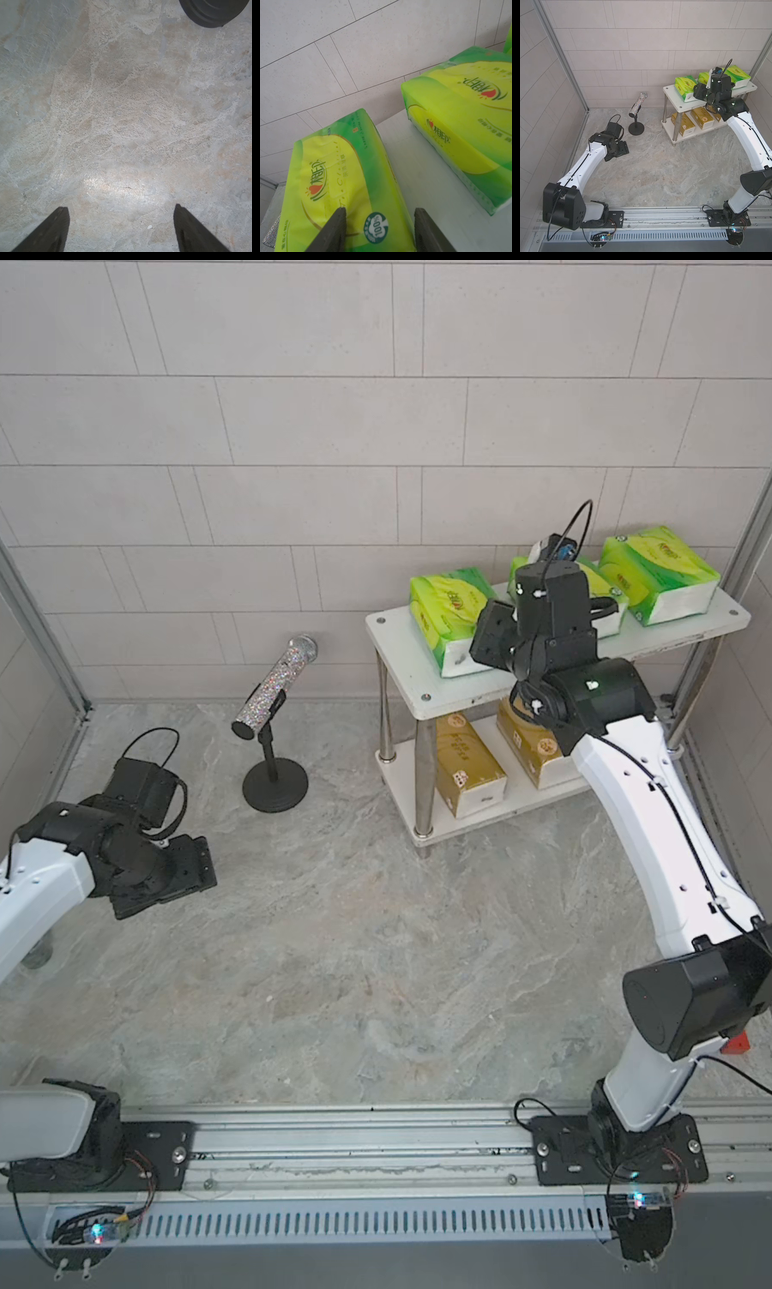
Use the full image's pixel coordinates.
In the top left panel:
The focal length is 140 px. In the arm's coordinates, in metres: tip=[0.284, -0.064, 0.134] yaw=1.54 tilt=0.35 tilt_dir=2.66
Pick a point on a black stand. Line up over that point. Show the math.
Black stand: pixel (214, 10)
Going straight down, the gripper lands at: (109, 154)
Offset right in the image ≈ 0.138 m
Offset up in the image ≈ 0.184 m
Image right, in the arm's axes = (cos(yaw), sin(yaw)) = (cos(1.54), sin(1.54)) = (0.031, 1.000)
Image up, in the arm's axes = (-sin(yaw), cos(yaw)) = (-1.000, 0.031)
Move = offset right × image right + offset up × image up = 0.138 × (0.031, 1.000) + 0.184 × (-1.000, 0.031) = (-0.180, 0.144) m
New position = tip + move = (0.284, -0.064) + (-0.180, 0.144) = (0.104, 0.080) m
Length of the move = √((-0.180)² + 0.144²) = 0.231 m
Already lined up (within 0.02 m)? 0.231 ≥ 0.02, so no
